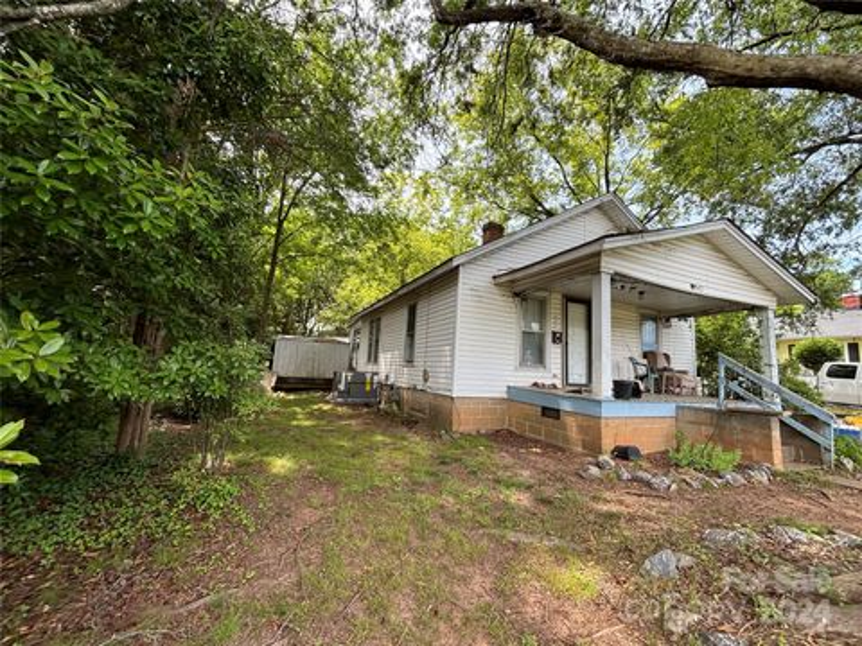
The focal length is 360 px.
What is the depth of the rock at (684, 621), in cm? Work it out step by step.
Endpoints: (662, 619), (700, 619)
Actual span ≈ 23.5 cm
Span in the image = 700 - 662 = 38 px
Distance = focal length × actual span / span in the image = 360 × 23.5 / 38 = 222.6 cm
